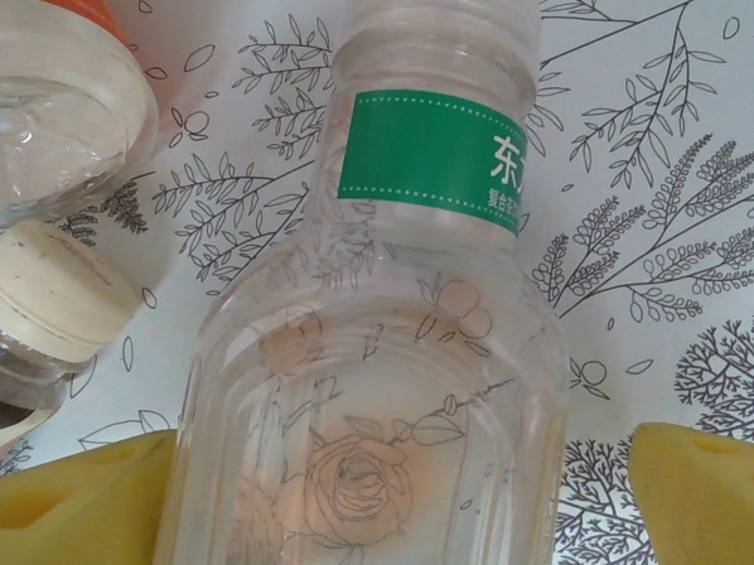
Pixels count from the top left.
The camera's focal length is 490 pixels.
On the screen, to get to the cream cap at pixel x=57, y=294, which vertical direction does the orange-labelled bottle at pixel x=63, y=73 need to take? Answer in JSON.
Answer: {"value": "down"}
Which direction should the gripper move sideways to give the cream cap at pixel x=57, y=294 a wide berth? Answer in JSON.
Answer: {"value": "right"}
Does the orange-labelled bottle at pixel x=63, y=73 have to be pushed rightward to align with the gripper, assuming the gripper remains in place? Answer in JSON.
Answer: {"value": true}
